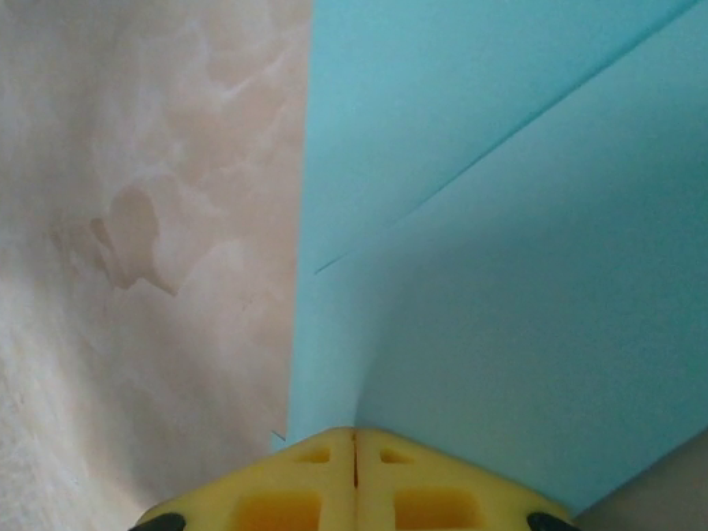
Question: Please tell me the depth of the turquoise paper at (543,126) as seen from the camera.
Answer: The turquoise paper at (543,126) lies at roughly 0.063 metres from the camera.

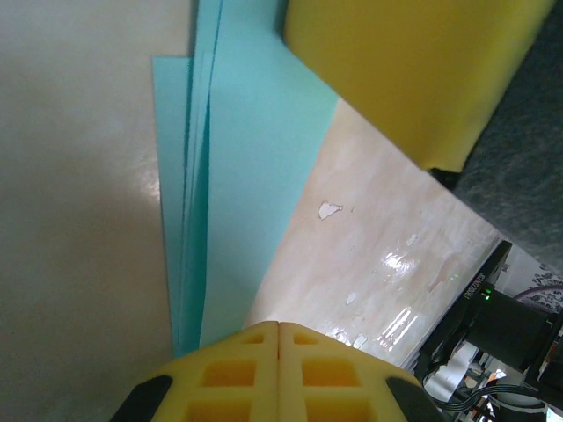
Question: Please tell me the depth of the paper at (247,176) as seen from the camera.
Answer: The paper at (247,176) lies at roughly 0.073 metres from the camera.

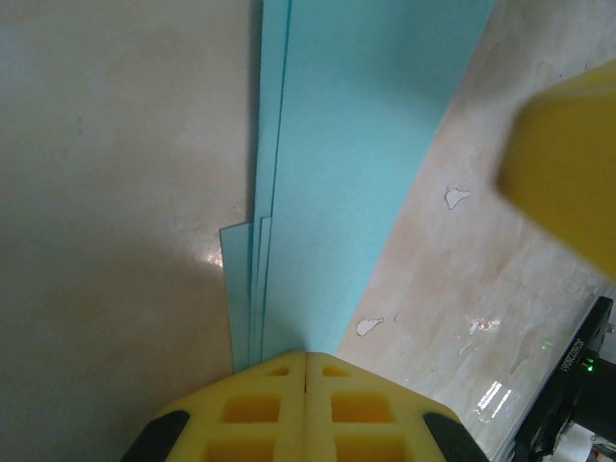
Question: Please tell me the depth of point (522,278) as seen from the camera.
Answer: Point (522,278) lies at roughly 0.195 metres from the camera.

